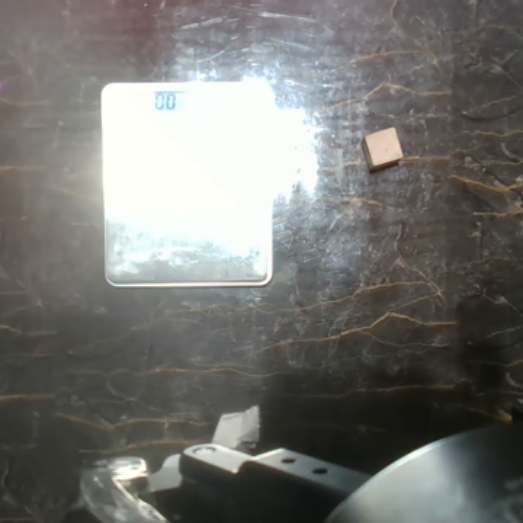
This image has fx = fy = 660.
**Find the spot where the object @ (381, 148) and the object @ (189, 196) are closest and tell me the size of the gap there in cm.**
Roughly 4.5 centimetres.

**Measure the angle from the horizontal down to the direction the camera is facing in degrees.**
Roughly 88°.

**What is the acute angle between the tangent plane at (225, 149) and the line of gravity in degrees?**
Roughly 85°.

